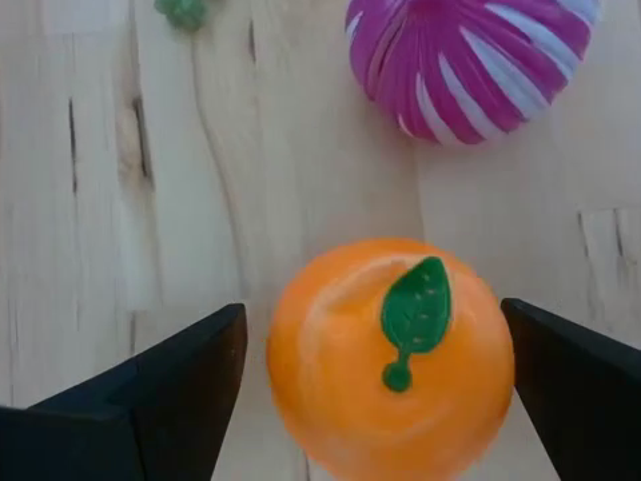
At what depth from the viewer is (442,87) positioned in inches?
3.61

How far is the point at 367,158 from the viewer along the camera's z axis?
0.13m

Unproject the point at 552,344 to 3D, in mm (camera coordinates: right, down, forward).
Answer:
(45, 20, 82)

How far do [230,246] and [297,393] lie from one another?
55mm

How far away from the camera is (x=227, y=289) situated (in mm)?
125

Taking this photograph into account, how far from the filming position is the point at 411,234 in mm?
123

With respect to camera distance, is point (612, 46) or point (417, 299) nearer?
point (417, 299)

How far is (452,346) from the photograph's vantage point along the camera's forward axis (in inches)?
3.23

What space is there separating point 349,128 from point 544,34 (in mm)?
56

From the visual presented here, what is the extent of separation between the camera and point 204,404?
80 mm

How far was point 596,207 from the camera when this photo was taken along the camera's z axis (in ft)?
0.40

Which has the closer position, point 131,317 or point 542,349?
point 542,349

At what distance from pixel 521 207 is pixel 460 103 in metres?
0.04

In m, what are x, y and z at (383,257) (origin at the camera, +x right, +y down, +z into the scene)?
(0.013, 0.003, 0.087)

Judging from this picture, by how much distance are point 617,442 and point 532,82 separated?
70 mm

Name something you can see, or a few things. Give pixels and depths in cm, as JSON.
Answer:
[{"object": "orange toy fruit", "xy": [390, 354], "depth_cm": 8.1}]

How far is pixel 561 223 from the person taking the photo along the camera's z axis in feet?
0.40
